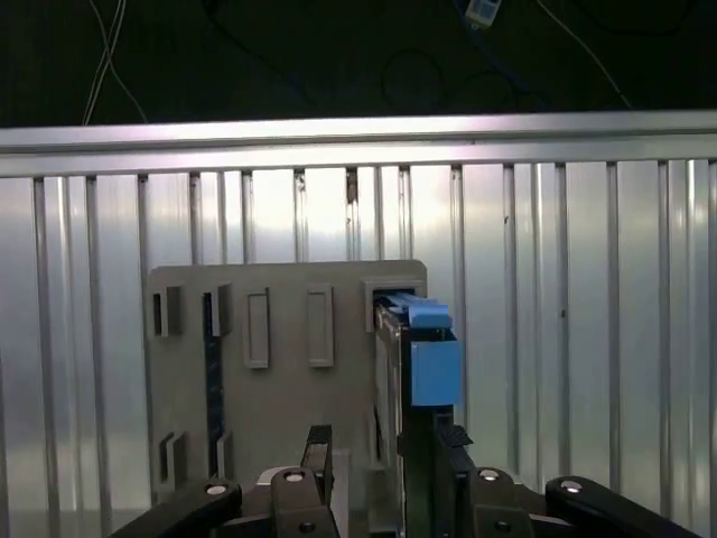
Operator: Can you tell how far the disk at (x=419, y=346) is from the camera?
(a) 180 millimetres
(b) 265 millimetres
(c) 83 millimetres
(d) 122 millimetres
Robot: a
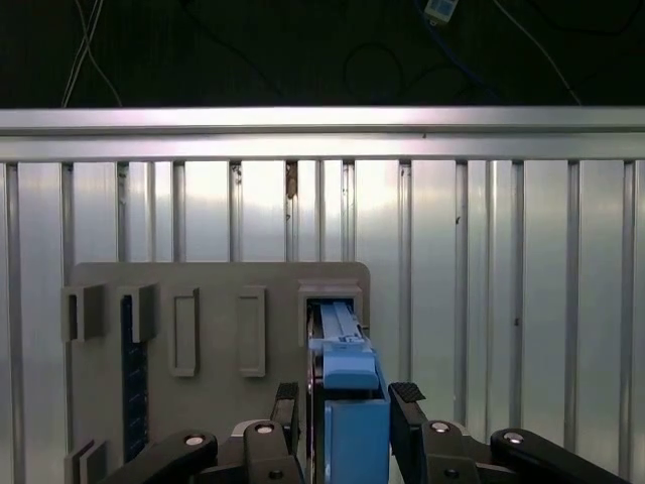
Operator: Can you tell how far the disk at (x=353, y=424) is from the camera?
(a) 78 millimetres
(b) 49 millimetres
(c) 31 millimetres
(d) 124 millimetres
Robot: d
